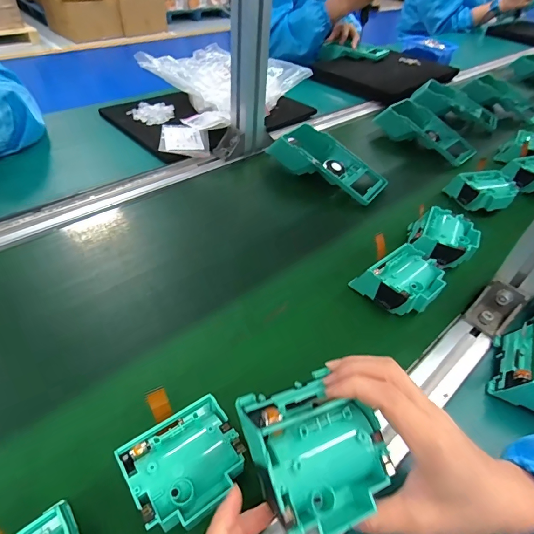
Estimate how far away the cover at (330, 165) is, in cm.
58.7
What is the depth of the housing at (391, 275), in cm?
40.4
